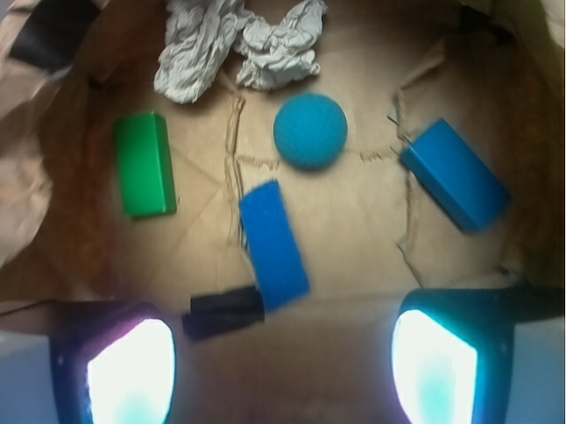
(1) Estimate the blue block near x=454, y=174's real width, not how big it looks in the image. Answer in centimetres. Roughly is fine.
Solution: About 3 cm.
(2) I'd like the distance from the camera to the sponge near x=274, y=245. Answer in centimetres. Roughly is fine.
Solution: About 16 cm.
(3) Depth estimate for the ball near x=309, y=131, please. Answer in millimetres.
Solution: About 153 mm.
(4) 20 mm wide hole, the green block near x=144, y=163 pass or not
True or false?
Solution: False.
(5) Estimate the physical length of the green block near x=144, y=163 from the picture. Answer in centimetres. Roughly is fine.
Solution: About 7 cm.
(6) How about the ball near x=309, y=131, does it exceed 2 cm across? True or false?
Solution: True.
